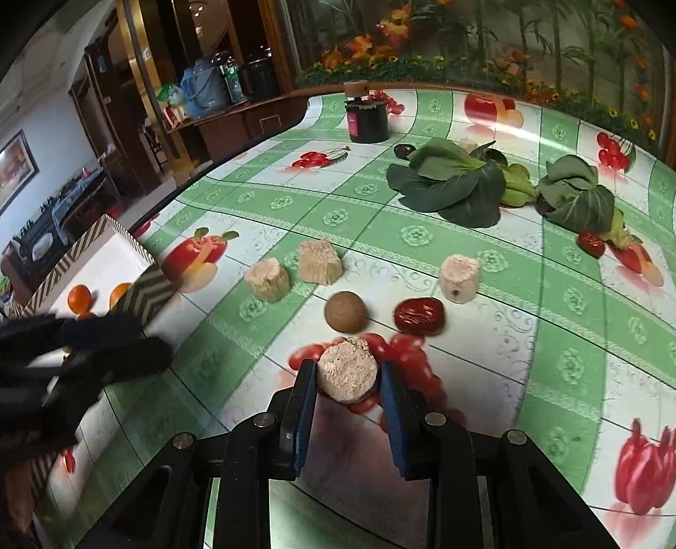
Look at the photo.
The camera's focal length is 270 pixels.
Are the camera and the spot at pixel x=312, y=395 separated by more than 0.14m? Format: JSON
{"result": false}
